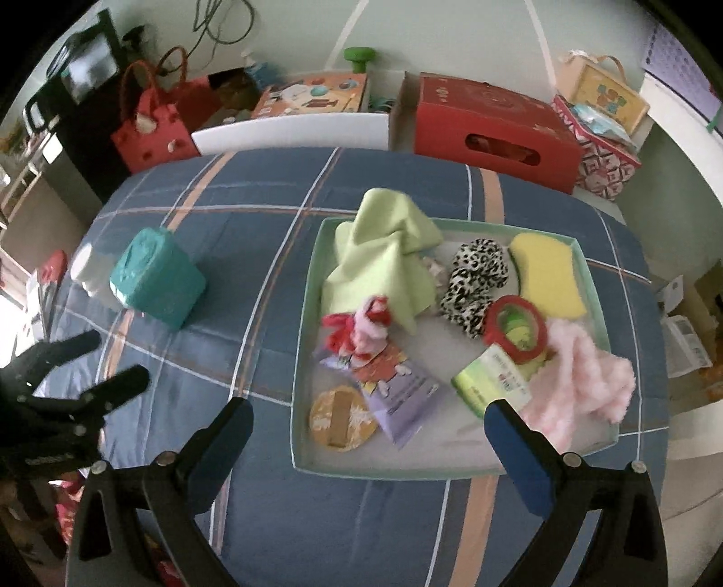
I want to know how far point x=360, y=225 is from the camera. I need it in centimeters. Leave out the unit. 21.1
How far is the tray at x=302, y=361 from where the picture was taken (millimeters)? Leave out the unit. 230
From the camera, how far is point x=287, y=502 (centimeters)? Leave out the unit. 19.1
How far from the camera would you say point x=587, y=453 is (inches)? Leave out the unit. 6.8
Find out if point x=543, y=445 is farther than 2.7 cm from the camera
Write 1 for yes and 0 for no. 1
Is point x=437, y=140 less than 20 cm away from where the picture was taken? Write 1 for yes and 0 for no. 0
